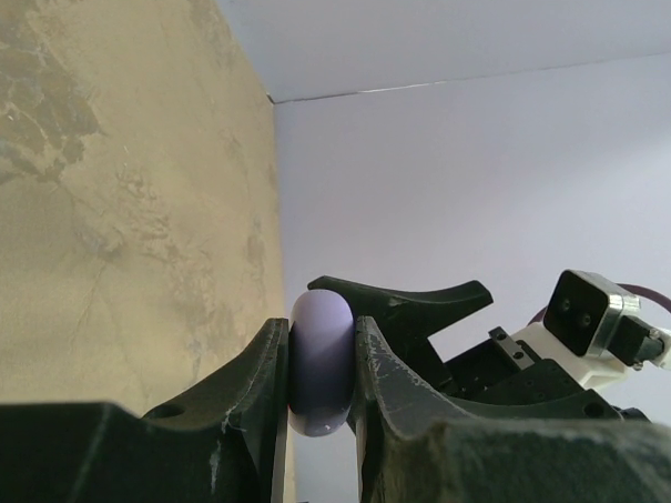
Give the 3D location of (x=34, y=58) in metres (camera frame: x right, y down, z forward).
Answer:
(-0.165, -0.106, 0.240)

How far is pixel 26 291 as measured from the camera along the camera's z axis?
218 mm

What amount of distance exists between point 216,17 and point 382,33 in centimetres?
26.1

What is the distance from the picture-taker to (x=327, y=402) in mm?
127

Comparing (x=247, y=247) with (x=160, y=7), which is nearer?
(x=160, y=7)

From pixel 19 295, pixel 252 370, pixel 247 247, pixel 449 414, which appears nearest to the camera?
pixel 449 414

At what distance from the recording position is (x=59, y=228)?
0.803 feet

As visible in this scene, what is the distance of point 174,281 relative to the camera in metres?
0.373

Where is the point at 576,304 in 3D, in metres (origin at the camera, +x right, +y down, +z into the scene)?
(0.138, 0.031, 0.242)

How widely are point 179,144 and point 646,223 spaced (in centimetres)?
76.5

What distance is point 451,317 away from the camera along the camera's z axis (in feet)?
0.918

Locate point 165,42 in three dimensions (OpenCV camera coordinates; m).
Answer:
(-0.156, -0.192, 0.399)

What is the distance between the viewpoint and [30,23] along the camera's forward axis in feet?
0.786

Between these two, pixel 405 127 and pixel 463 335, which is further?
pixel 405 127

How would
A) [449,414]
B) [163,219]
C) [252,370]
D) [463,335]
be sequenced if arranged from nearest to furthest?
[449,414], [252,370], [163,219], [463,335]

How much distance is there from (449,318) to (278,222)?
0.526 meters

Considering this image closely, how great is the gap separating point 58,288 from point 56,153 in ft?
0.251

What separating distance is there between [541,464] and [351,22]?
0.708m

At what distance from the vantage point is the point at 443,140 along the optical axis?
798mm

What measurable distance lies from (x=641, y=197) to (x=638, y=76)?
233 mm

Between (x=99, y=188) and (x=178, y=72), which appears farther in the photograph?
(x=178, y=72)

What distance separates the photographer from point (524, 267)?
0.742 m

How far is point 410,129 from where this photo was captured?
0.809m
